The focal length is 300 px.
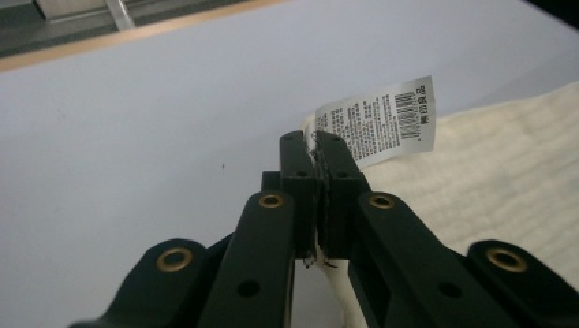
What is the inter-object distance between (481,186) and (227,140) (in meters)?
0.148

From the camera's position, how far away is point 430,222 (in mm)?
152

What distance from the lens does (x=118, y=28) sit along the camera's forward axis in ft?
3.833

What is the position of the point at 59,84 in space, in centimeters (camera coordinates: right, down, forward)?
(-14.3, -5.0, 18.2)

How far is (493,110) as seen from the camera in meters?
0.199

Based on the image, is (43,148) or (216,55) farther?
(216,55)

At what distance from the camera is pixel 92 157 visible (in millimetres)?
158

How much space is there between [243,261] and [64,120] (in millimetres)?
168

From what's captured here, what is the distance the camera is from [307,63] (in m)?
0.214

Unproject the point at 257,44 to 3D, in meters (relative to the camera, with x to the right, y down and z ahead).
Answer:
(-0.024, -0.089, 0.220)

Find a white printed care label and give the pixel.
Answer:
(378, 123)

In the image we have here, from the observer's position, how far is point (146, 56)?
0.665ft

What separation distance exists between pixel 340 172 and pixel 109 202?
4.70 inches

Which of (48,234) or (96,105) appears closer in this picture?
(48,234)

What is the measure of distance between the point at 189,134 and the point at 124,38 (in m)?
0.103

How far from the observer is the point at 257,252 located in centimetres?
6.1

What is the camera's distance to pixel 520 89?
0.721ft

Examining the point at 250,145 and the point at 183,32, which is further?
the point at 183,32
